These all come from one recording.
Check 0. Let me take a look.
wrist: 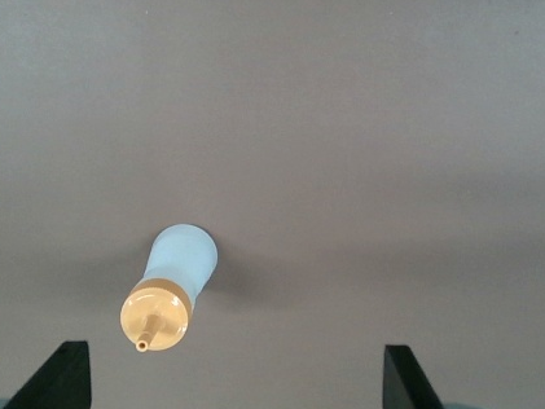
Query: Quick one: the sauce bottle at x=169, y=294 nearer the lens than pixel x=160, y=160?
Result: Yes.
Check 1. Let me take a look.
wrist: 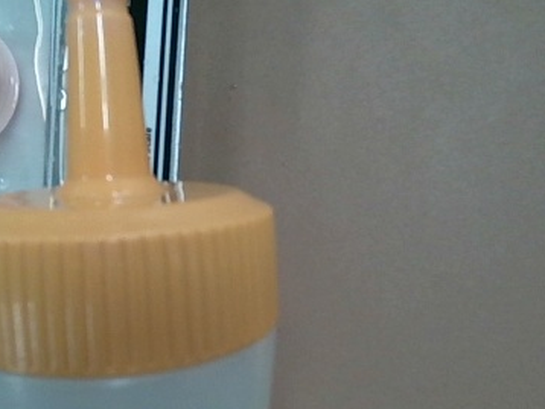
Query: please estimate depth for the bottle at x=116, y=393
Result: Roughly 6.7 cm.
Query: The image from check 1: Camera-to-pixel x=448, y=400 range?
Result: Roughly 27.8 cm.
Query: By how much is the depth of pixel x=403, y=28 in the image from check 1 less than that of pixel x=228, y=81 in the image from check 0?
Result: 21.6 cm.
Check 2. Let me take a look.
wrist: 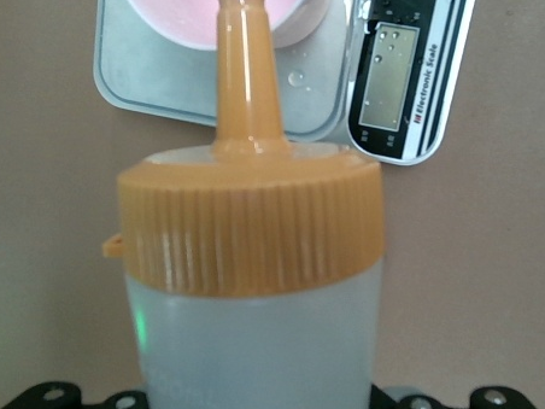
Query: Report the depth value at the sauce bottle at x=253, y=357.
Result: Roughly 7.3 cm.
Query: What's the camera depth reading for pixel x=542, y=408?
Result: Roughly 27.3 cm.
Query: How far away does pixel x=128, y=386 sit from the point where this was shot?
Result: Roughly 36.3 cm.
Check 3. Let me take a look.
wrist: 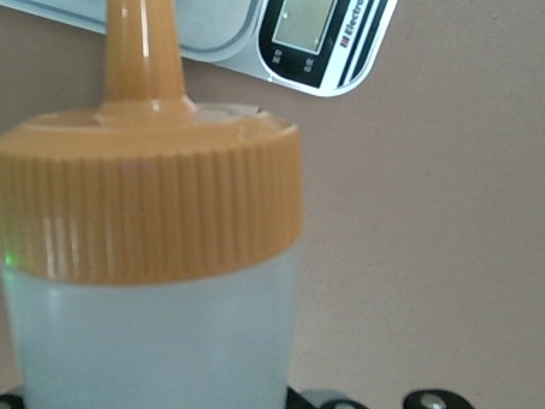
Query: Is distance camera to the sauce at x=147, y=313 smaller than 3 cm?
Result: No.
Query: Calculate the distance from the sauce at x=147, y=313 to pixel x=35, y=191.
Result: Roughly 2.2 cm.
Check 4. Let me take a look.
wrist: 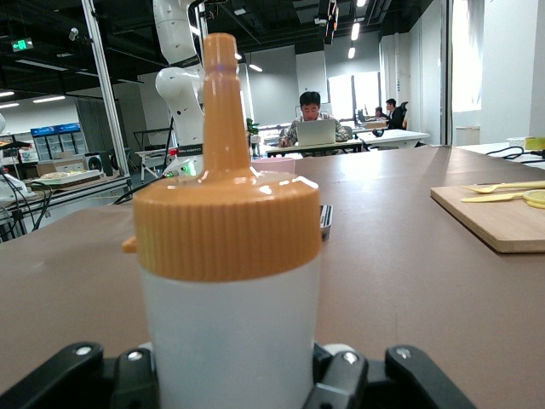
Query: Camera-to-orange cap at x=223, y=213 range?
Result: Roughly 7.2 cm.
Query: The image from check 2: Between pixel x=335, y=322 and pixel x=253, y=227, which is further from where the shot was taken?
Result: Pixel x=335, y=322.
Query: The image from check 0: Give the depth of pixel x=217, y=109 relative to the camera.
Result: Roughly 50.9 cm.
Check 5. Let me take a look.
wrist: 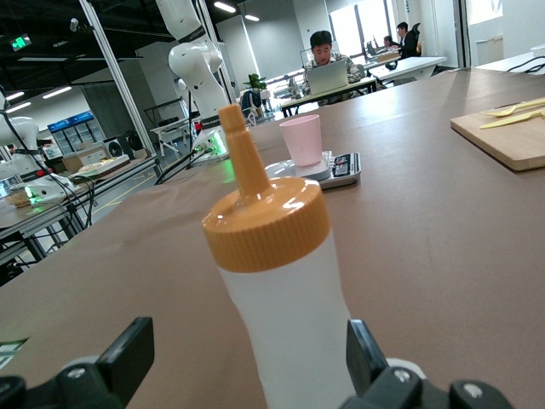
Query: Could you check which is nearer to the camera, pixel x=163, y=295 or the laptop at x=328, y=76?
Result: Pixel x=163, y=295.
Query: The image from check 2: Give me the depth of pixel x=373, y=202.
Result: Roughly 24.3 cm.
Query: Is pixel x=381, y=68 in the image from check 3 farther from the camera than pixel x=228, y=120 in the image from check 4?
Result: Yes.
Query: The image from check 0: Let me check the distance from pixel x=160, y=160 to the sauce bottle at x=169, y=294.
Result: Roughly 17.9 cm.
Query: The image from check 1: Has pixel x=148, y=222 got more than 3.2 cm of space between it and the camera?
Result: Yes.
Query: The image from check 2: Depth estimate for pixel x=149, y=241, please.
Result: Roughly 7.3 cm.
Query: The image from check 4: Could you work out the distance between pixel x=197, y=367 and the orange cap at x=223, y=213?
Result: Roughly 3.9 cm.
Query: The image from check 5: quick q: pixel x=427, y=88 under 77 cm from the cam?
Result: No.
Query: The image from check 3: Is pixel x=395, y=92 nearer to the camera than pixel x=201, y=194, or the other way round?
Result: Pixel x=201, y=194.
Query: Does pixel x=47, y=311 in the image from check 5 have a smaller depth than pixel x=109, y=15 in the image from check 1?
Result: No.
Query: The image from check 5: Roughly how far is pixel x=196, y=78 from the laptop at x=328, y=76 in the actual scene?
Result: Roughly 184.2 cm.
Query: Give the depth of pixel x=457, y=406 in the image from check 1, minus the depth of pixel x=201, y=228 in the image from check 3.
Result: 20.4 cm.
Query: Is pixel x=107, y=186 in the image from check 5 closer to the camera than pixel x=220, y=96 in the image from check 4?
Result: No.
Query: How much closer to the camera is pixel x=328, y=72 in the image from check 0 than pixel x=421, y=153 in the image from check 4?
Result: 92.2 cm.
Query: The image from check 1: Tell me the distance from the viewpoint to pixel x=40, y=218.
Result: Roughly 6.9 cm.
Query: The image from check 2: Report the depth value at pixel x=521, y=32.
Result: Roughly 23.5 cm.
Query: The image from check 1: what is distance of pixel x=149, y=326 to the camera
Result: Roughly 6.7 cm.
